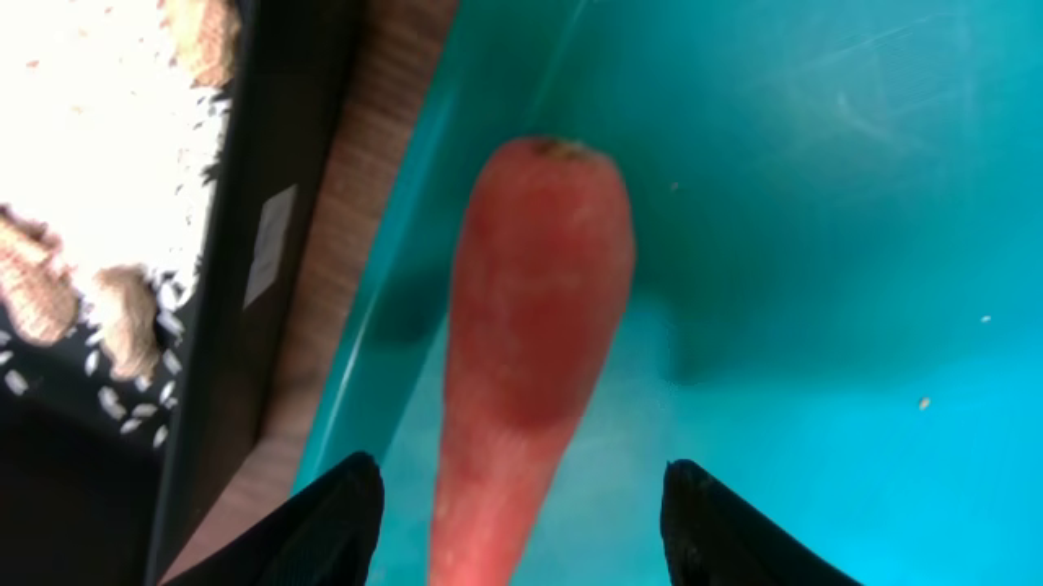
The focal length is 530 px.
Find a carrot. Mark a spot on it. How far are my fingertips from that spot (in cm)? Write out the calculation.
Where the fingertips would meet: pixel (517, 481), depth ~ 9.5 cm
Carrot: pixel (545, 246), depth ~ 7.8 cm
Ahead = object depth - fingertip depth = 7.8 - 9.5 = -1.7 cm
Right of the fingertips ~ 0.4 cm
Down from the fingertips ~ -4.1 cm
Total distance = sqrt(ahead**2 + right**2 + down**2) = sqrt((-1.7)**2 + 0.4**2 + (-4.1)**2) = 4.5 cm
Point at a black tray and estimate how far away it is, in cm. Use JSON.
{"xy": [106, 498], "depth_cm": 13.8}
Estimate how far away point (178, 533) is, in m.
0.11
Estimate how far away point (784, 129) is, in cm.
9.6
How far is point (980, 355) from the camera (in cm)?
10.3
